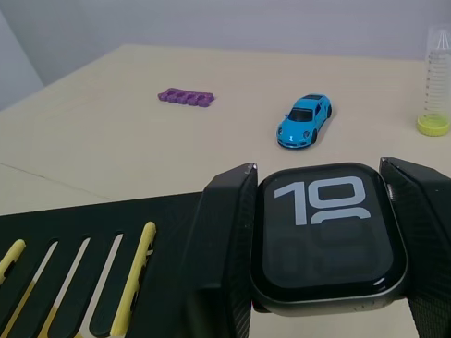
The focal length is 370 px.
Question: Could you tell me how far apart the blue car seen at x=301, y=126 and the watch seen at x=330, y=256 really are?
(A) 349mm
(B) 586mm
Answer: (A)

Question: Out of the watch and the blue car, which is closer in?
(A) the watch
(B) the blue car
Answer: (A)

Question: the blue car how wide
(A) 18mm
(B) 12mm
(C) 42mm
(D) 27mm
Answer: (C)

